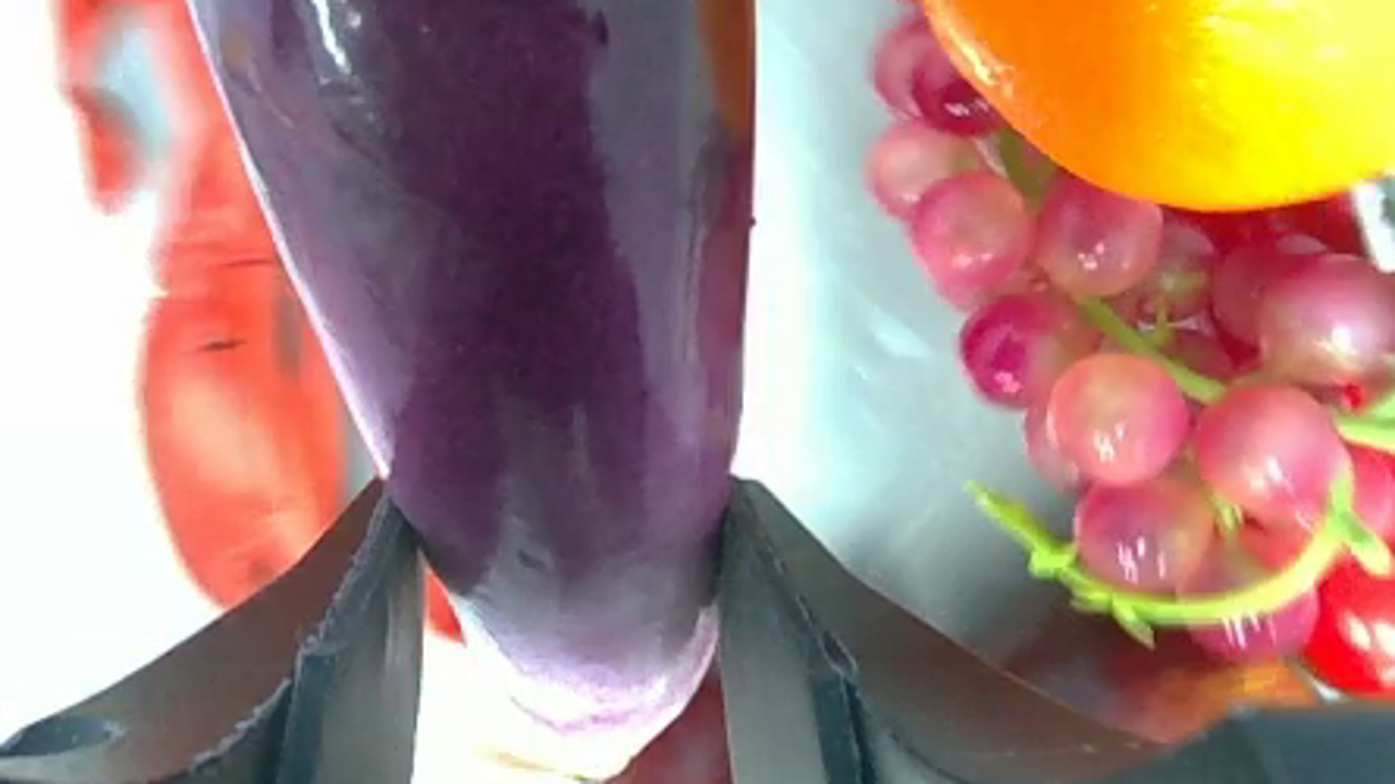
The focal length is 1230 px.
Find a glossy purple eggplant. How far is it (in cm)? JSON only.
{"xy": [465, 48], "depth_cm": 7.6}
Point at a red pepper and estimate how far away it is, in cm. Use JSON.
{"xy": [1390, 613], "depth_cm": 18.9}
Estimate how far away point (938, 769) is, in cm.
6.2
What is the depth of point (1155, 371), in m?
0.175
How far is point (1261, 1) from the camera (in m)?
0.123
